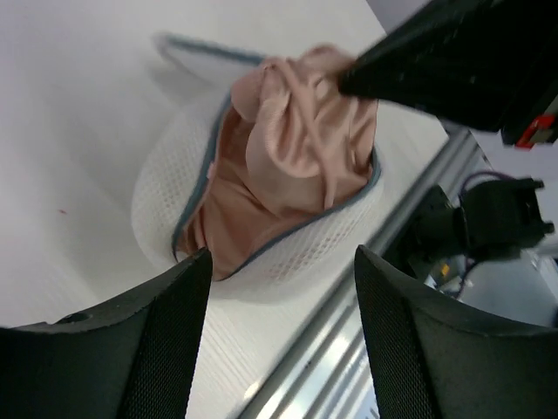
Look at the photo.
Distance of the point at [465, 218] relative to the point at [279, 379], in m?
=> 0.26 m.
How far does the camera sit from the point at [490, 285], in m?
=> 0.56 m.
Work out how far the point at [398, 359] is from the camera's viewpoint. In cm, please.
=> 9 cm.
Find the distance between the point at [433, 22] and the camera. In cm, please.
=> 14 cm.
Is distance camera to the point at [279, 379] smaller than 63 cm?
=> Yes.
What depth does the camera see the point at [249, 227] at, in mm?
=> 187 mm.
